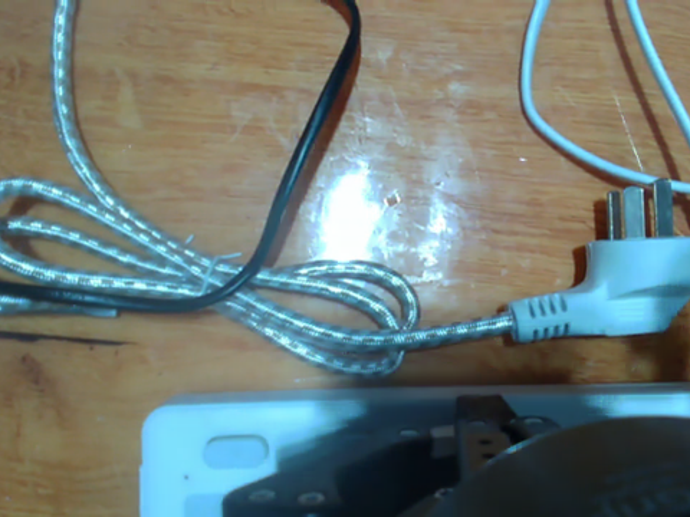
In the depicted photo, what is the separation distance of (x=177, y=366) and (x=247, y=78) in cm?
11.3

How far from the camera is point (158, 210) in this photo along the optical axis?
0.250 metres

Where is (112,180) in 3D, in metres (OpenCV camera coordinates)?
(-0.088, -0.030, 0.251)

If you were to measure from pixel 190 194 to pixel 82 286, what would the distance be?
0.052 meters

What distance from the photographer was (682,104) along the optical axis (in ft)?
0.733

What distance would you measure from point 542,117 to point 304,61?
0.094 meters

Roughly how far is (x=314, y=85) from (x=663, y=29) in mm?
135

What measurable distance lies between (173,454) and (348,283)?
0.278ft

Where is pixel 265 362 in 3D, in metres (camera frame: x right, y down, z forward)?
(-0.030, 0.039, 0.245)

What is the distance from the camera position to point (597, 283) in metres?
0.218

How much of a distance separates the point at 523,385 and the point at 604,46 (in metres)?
0.133

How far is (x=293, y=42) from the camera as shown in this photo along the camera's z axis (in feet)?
0.824

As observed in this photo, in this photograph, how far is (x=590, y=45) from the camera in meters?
0.247

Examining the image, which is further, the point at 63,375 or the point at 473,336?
the point at 63,375

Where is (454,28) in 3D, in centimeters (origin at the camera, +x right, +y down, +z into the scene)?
(4.2, -8.9, 24.9)

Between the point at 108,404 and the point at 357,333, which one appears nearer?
the point at 357,333

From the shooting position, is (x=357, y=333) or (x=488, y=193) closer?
(x=357, y=333)

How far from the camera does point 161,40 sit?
0.831 feet

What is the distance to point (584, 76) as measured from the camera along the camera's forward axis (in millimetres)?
246

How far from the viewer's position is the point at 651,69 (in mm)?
228

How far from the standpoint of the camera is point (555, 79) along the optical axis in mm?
247
